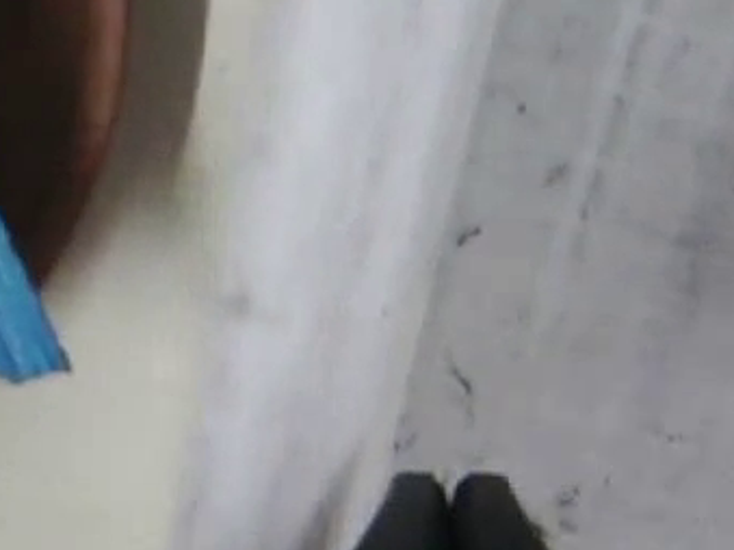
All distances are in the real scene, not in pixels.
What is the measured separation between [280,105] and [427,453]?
5.7 centimetres

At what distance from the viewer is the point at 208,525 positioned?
0.578 feet

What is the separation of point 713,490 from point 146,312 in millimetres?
88

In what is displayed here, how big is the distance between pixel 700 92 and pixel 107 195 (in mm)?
85

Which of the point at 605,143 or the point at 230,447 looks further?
the point at 230,447

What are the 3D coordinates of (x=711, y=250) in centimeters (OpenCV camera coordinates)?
(4.7, -0.3, 14.5)

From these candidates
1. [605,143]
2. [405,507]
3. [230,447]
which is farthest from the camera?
[230,447]

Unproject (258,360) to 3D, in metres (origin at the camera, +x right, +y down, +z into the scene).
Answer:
(-0.017, 0.013, 0.165)

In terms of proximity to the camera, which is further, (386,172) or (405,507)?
(386,172)

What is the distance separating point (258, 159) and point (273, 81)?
1.1cm

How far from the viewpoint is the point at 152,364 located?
16.5 centimetres

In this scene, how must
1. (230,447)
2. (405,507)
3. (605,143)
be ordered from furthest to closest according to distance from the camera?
(230,447) → (605,143) → (405,507)

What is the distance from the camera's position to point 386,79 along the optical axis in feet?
0.494

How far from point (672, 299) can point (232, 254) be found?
0.064 m

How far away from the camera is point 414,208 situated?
0.506 feet

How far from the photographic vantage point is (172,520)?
17.2 cm

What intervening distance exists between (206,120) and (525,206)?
0.151ft

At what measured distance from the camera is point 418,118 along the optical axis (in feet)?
0.495

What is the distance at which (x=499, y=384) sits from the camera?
6.15 inches

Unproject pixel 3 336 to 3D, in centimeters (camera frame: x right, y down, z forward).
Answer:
(-4.4, 0.8, 13.3)

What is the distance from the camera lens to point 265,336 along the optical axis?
16.4 cm

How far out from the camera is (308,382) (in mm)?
166
